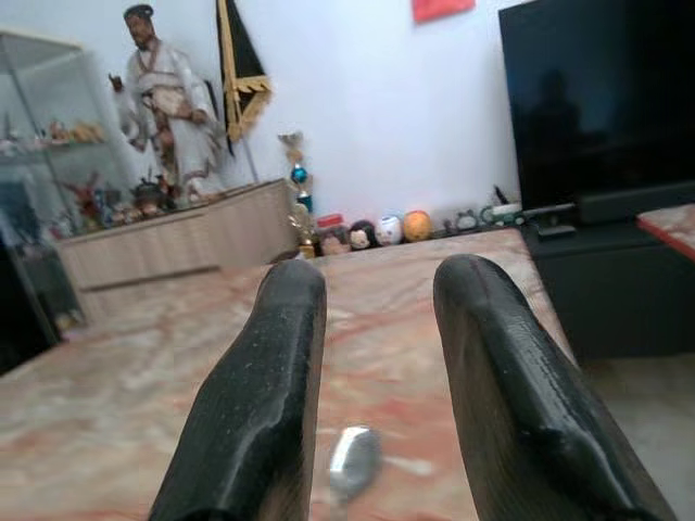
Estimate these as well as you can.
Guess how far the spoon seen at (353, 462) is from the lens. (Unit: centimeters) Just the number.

32.4

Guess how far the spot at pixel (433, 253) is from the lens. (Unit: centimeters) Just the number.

84.9

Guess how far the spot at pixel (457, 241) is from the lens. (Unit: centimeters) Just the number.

89.7

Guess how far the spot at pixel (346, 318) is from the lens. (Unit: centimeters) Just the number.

62.5

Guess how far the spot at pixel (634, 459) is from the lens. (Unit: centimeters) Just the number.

5.5

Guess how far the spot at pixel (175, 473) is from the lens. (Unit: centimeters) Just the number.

5.7

